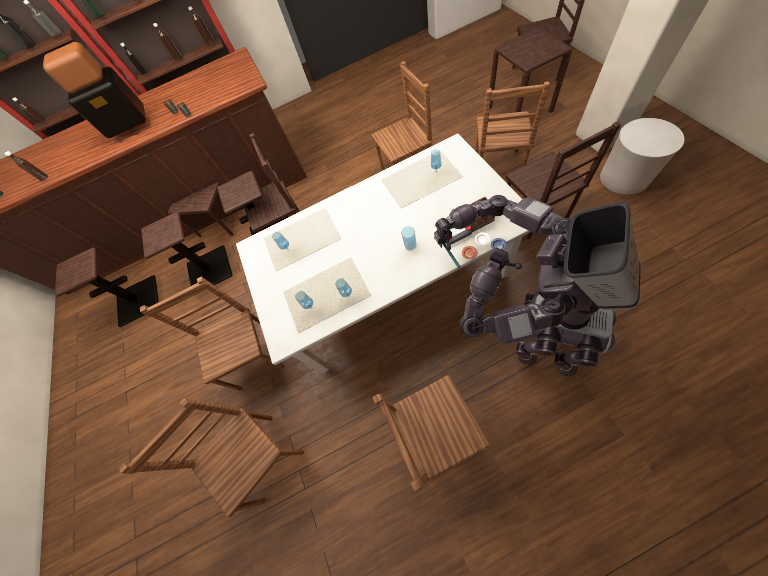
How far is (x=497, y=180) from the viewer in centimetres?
230.1

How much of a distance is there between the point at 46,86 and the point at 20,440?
318.8 cm

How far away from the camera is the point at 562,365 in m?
2.140

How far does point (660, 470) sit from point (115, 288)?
456.7cm

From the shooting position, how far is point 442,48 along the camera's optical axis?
4.386m

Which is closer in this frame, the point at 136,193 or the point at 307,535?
the point at 307,535

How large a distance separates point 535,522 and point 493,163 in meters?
3.063

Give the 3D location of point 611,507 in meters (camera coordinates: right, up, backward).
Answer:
(1.398, -1.349, -1.986)

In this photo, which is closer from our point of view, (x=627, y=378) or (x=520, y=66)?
(x=627, y=378)

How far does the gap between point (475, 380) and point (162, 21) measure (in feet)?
14.081

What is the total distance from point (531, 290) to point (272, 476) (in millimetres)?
2486

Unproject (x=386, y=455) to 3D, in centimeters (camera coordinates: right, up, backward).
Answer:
(1.8, -120.6, -232.8)

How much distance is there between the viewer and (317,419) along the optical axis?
8.277 feet

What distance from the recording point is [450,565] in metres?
1.998

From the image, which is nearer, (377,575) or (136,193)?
(377,575)

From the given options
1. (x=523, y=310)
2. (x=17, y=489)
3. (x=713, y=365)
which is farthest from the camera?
(x=17, y=489)

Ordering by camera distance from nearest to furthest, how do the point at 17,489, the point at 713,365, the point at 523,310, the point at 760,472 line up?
the point at 523,310 < the point at 760,472 < the point at 713,365 < the point at 17,489

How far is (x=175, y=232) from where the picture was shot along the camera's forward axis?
276.8cm

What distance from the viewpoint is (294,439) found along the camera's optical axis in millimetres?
2487

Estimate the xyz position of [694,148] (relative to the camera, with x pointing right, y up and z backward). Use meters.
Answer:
(2.888, 1.297, -3.006)

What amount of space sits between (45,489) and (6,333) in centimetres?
144.2

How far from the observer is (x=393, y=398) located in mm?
2493

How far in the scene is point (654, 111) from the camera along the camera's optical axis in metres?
3.279
